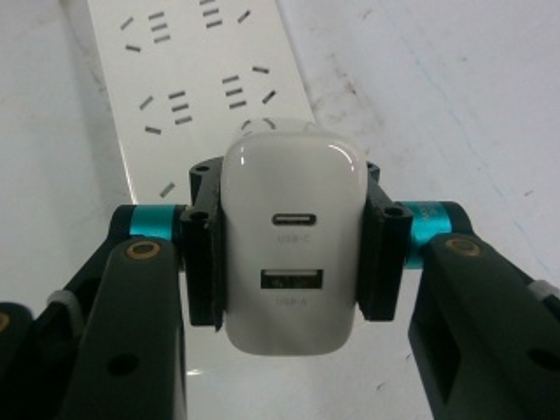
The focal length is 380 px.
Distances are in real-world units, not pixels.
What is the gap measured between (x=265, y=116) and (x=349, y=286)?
0.095m

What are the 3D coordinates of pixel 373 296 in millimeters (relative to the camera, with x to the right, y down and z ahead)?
(22, 20, 92)

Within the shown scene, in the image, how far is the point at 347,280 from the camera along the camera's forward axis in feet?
0.319

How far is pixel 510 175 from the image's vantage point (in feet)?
0.647

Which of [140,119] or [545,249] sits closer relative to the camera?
[140,119]

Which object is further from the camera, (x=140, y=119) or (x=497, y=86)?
(x=497, y=86)

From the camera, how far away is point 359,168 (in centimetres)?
9.1

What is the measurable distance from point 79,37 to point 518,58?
237 millimetres

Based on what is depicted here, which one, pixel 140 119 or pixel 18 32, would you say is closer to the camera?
pixel 140 119

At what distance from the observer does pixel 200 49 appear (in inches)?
6.78

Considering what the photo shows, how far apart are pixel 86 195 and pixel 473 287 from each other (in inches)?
7.16

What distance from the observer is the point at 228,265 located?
0.311 feet

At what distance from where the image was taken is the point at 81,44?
0.203 metres

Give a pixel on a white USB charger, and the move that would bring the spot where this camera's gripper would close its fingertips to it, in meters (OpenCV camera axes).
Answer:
(291, 237), offset (0.003, 0.000, -0.021)

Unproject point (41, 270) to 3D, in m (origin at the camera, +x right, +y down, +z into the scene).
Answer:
(-0.121, 0.031, 0.183)

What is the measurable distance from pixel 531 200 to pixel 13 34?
290 mm

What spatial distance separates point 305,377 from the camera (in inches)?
7.02

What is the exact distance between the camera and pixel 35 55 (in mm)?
202
